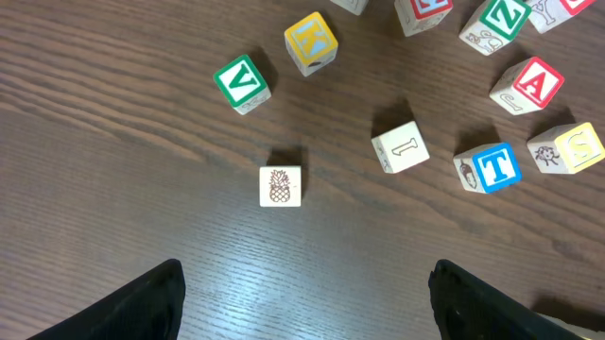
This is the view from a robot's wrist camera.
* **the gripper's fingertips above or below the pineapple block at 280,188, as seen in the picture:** below
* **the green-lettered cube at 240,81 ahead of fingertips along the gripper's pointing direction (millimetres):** 160
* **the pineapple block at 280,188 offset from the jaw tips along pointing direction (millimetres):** 126
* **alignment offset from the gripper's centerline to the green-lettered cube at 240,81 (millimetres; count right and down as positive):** -46, -32
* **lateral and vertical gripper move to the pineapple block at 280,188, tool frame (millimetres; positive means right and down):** -17, 39
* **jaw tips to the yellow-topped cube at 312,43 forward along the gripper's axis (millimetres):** 172
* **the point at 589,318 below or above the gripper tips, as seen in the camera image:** below
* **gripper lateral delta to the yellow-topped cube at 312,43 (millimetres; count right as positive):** 6
